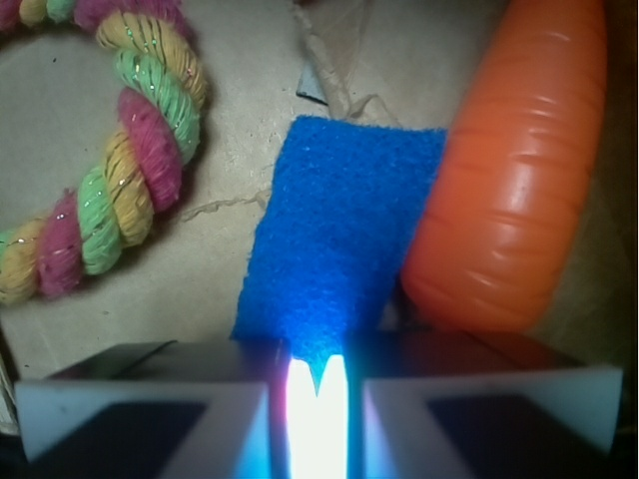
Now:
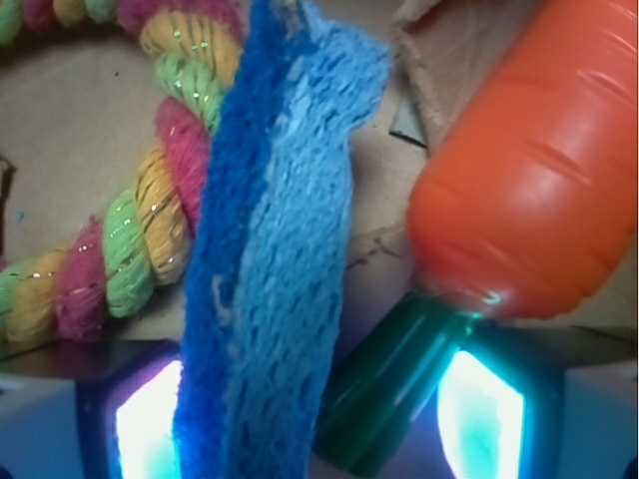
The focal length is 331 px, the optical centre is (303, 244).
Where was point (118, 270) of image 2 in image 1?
[92, 234]
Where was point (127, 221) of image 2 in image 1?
[98, 193]
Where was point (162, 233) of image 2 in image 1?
[128, 203]
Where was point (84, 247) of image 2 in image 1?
[61, 216]
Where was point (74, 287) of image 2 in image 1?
[55, 249]
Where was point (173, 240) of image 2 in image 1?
[138, 209]
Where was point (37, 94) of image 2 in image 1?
out of view
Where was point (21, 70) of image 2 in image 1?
out of view
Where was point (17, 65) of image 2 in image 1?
out of view
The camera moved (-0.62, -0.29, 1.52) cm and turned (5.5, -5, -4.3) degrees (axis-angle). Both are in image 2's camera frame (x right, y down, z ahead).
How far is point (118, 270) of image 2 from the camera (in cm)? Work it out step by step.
In image 1: (92, 234)
Lens distortion: too large to triangulate
Depth ~ 5.5 cm
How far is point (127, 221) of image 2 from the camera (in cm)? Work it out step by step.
In image 1: (98, 193)
Lens distortion: too large to triangulate
Depth ~ 5.4 cm
